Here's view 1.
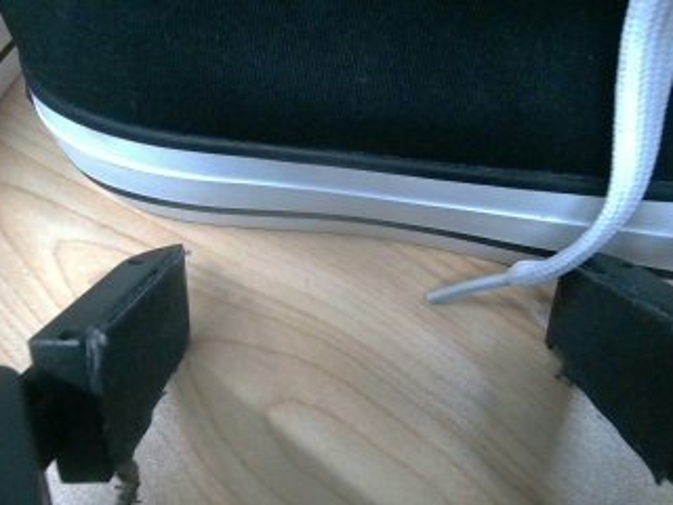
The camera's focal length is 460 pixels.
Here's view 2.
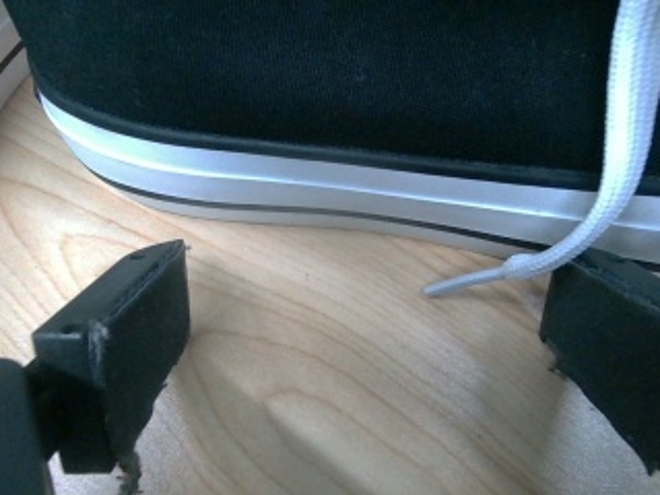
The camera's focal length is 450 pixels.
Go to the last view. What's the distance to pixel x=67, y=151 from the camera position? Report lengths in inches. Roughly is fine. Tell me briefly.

About 5 inches from the camera.

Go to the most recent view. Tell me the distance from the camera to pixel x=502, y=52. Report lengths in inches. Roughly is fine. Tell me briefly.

Somewhere near 3 inches.

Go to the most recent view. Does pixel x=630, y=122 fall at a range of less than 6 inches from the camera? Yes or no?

yes

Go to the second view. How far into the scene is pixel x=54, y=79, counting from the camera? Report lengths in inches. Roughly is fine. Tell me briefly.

About 3 inches from the camera.

